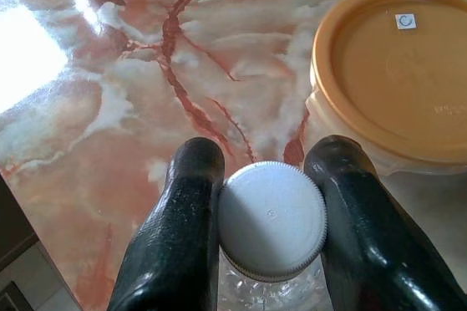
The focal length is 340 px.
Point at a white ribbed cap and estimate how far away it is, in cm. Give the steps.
Pixel: (272, 216)
Edges: (272, 161), (272, 281)
Size in the image = 281 - 161 = 120 px
Physical size ~ 2.9 cm
Depth = focal length * physical size / size in the image = 340 * 2.9 / 120 = 8.2 cm
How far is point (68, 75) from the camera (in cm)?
28.1
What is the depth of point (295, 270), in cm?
7.7
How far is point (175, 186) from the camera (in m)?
0.076
